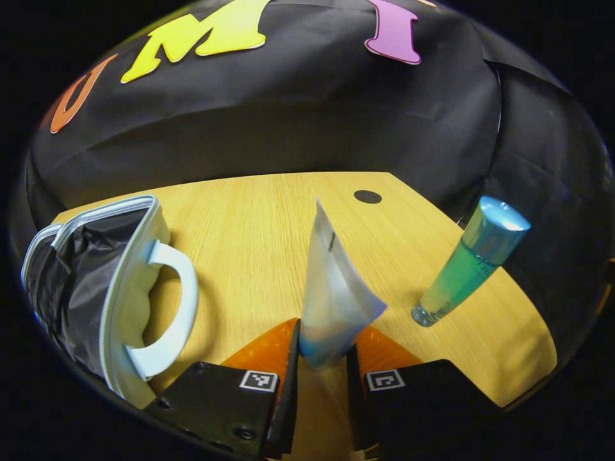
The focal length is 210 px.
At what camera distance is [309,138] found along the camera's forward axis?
0.38 m

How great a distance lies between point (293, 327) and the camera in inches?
4.77

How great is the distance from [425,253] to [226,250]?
0.846ft

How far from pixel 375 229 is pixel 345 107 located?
0.29 meters

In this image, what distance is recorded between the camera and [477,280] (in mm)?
95

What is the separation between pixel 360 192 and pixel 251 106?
29.2 cm

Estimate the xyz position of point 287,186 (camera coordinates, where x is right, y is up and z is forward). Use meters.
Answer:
(-0.040, 0.096, 0.382)

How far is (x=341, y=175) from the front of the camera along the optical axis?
432mm

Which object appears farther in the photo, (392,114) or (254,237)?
(392,114)

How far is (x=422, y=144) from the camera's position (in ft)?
1.34

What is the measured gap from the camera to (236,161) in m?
0.40

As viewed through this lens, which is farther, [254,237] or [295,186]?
[295,186]

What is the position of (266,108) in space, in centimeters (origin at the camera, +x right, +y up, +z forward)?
(-8.6, 26.8, 32.3)

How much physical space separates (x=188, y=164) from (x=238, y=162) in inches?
4.66

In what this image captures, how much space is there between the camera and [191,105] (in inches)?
10.98

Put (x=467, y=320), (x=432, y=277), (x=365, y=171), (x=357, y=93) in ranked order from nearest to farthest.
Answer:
(x=467, y=320) < (x=432, y=277) < (x=357, y=93) < (x=365, y=171)

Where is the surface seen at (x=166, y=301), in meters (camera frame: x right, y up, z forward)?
(-0.153, -0.084, 0.166)

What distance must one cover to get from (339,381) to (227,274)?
0.16 m

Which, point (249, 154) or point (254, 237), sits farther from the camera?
point (249, 154)

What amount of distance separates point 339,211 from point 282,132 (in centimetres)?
22.5

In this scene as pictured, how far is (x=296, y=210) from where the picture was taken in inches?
12.33

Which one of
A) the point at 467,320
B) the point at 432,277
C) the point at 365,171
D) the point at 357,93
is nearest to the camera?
the point at 467,320

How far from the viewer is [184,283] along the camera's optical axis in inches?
5.66
